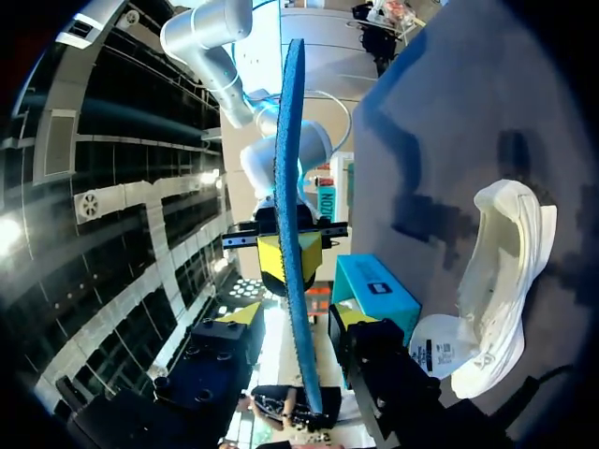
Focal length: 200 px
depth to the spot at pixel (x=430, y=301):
32.5 cm.
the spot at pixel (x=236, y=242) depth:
20.3 cm.
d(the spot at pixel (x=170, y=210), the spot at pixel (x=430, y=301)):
574.8 cm.
